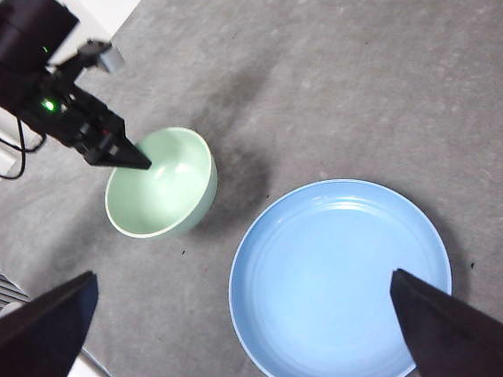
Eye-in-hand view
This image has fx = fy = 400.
| the plate near 314,318 offset above or below gripper aim (wrist camera) | down by 17.1 centimetres |
| fingers to the plate near 314,318 forward along the gripper's axis | 19.1 centimetres |
| the green bowl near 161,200 separation from fingertips | 37.3 centimetres |
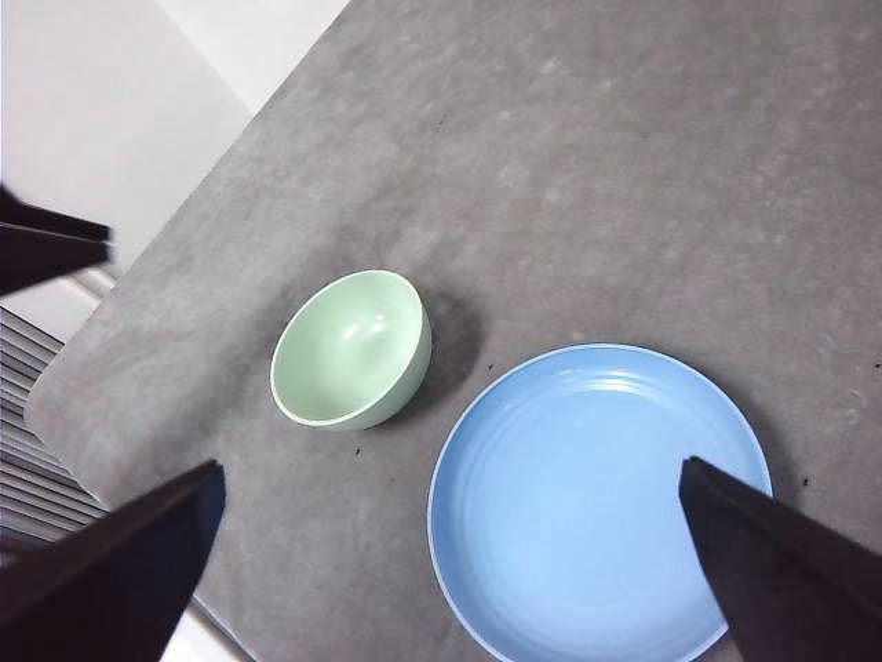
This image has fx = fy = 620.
| the plate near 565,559 offset above or below gripper aim (wrist camera) | down by 18.5 centimetres |
| fingers to the plate forward along the gripper's axis | 18.7 centimetres |
| the green bowl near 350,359 separation from fingertips | 41.7 centimetres |
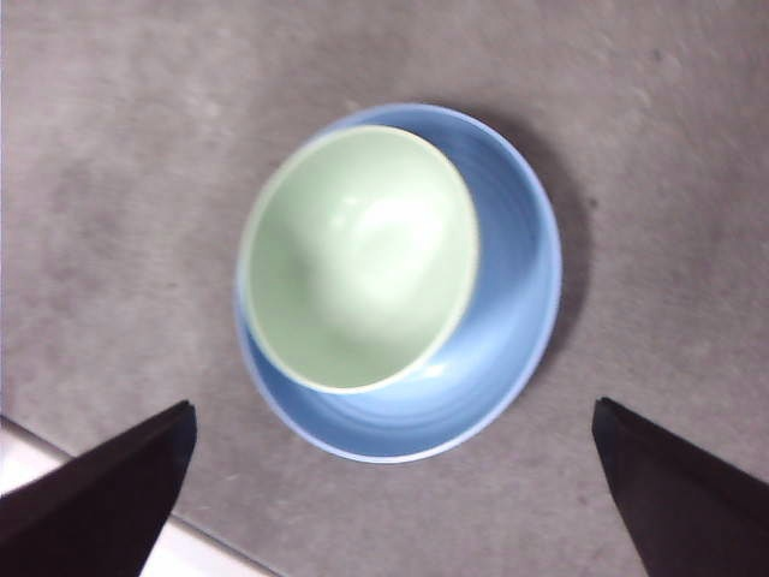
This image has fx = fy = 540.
| fingers to the green bowl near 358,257 forward along the gripper's axis | 21.2 centimetres |
